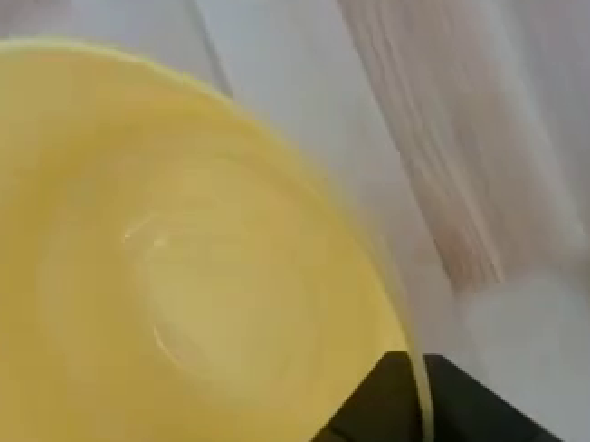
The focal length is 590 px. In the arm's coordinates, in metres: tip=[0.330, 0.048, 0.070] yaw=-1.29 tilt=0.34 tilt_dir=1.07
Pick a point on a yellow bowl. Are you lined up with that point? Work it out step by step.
Yellow bowl: at (105, 316)
Going straight down, the gripper lands at: (460, 303)
Gap right in the picture ≈ -0.081 m
Gap up in the picture ≈ 0.004 m
Picture right, in the arm's axes = (cos(yaw), sin(yaw)) = (cos(-1.29), sin(-1.29)) = (0.277, -0.961)
Picture up, in the arm's axes = (-sin(yaw), cos(yaw)) = (0.961, 0.277)
Move = gap right × picture right + gap up × picture up = -0.081 × (0.277, -0.961) + 0.004 × (0.961, 0.277) = (-0.019, 0.079) m
New position = tip + move = (0.330, 0.048) + (-0.019, 0.079) = (0.311, 0.127) m
Length of the move = √((-0.019)² + 0.079²) = 0.081 m
Lined up (within 0.02 m)? 0.081 ≥ 0.02, so no
